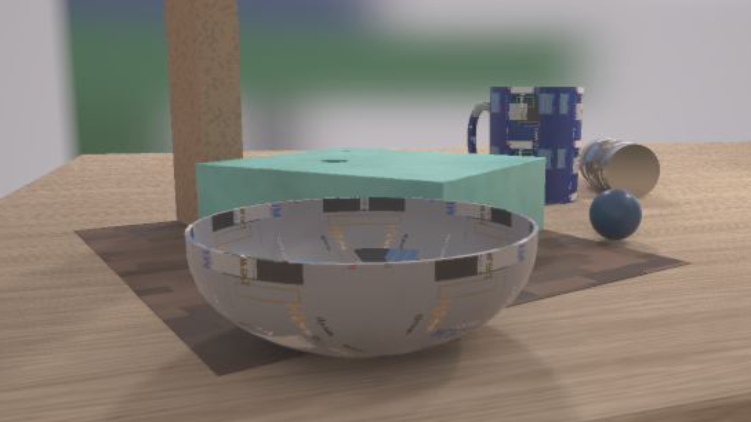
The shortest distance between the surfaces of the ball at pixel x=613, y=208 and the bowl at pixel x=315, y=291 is 0.172 m.
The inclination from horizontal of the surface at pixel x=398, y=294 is 83°.
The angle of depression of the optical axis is 10°.
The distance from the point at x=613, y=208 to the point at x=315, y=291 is 0.320 m.
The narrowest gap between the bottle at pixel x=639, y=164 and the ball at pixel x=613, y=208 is 0.200 m.
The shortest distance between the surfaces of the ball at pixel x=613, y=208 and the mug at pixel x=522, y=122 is 0.150 m.
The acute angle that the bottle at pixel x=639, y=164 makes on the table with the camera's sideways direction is 89°.
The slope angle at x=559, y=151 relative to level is 89°.
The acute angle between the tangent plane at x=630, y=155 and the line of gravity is 0°.
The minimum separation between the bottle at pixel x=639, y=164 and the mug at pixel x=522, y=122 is 0.031 m.
